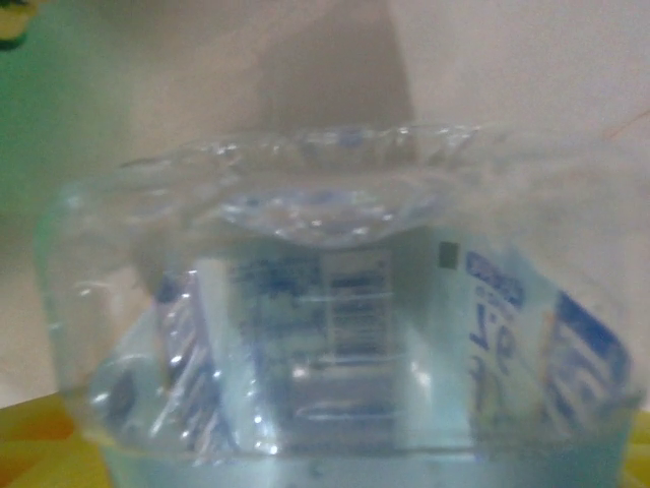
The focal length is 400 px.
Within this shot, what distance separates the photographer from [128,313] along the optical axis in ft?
0.315

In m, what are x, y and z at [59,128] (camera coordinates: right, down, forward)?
(-0.052, -0.023, 0.079)

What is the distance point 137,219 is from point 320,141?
44 mm

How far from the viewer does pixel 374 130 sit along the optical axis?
7.7 centimetres

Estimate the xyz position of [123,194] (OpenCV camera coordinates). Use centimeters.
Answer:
(-4.3, -1.1, 8.6)

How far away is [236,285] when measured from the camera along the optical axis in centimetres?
9.0

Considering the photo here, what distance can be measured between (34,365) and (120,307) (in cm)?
2.8

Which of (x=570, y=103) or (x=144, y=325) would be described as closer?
(x=570, y=103)

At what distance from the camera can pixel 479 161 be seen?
8.1cm

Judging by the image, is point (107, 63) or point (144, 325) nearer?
point (107, 63)

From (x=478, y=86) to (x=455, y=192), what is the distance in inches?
0.83

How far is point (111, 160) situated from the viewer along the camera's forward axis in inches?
3.16

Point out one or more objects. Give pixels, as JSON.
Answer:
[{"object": "clear blue-labelled bottle", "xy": [335, 334]}]

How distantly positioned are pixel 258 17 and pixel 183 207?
4.1 centimetres

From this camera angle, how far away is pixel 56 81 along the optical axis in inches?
2.97

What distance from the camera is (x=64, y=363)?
0.095 meters

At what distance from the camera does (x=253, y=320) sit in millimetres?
91
